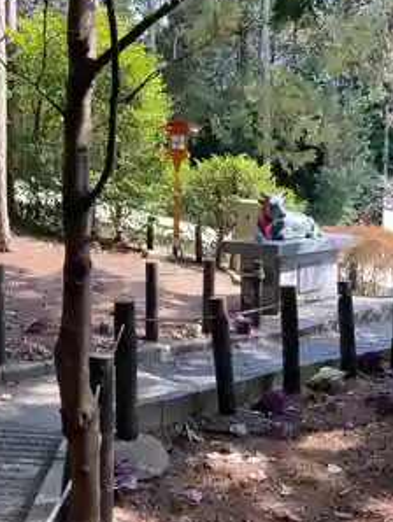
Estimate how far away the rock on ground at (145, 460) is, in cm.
439.3
